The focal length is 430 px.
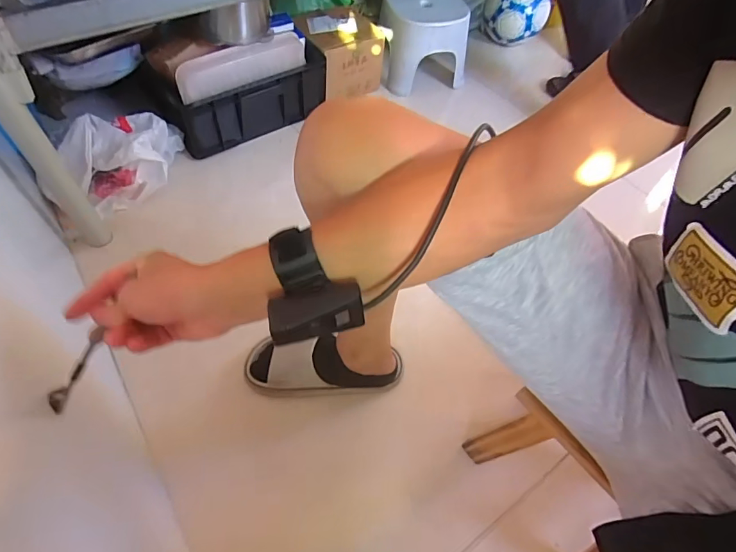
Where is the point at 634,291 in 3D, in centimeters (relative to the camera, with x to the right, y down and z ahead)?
(24.6, 1.3, 41.5)

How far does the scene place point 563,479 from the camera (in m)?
0.690

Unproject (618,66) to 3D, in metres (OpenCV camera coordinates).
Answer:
(0.148, -0.124, 0.258)

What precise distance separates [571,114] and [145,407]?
27.73 inches

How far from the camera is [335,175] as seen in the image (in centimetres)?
38.2

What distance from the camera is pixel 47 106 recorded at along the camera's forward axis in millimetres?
1097

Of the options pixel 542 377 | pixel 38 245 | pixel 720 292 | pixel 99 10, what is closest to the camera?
pixel 720 292

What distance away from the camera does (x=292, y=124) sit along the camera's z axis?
116.4 centimetres

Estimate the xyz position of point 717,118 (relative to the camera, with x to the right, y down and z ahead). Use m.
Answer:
(0.179, -0.082, 0.229)

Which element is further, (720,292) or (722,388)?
(722,388)

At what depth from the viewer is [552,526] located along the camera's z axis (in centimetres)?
65.9

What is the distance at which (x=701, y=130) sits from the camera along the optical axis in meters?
0.236

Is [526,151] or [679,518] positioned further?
[679,518]

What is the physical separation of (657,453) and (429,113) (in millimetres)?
1122

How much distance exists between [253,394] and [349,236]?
52.5 cm

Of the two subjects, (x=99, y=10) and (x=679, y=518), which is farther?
(x=99, y=10)

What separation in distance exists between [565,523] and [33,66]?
129.8 cm

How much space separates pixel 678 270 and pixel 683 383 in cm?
9.2

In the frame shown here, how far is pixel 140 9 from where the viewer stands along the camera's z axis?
646mm

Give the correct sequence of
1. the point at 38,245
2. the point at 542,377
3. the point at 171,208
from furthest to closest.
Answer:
the point at 171,208, the point at 38,245, the point at 542,377

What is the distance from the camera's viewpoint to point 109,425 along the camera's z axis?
65.2 centimetres

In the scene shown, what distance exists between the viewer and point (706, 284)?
0.835ft

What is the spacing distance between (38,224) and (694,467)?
103.9 centimetres
